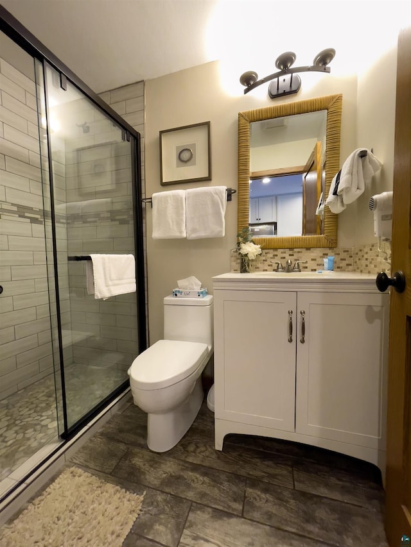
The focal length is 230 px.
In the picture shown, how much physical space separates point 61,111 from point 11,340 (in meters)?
1.54

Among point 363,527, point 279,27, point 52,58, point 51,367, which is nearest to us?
point 363,527

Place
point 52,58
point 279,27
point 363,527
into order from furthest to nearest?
point 279,27
point 52,58
point 363,527

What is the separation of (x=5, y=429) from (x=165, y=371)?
102 cm

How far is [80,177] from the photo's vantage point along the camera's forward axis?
157 cm

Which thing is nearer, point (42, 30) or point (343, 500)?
point (343, 500)

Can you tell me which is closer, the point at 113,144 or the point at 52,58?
the point at 52,58

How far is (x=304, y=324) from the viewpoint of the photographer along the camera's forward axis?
1.02 m

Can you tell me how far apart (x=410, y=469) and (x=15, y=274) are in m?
2.22

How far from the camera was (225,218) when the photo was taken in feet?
5.23

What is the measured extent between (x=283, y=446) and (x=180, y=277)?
120cm

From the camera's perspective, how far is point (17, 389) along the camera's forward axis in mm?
1612

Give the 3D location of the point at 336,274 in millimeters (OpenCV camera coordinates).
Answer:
(708, 3, 1227)

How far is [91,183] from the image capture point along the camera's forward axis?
1627 millimetres

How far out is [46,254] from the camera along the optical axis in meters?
1.21

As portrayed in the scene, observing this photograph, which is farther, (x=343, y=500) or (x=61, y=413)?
(x=61, y=413)

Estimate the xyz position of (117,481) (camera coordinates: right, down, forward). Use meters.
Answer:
(-0.39, 0.92, 1.01)

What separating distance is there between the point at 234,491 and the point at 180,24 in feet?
7.92

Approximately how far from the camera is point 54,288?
123cm

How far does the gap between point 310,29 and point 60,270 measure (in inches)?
79.0

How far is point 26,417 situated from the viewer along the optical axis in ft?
4.46

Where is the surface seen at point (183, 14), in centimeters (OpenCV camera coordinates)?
(-12, -144, 126)

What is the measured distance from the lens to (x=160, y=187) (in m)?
1.75
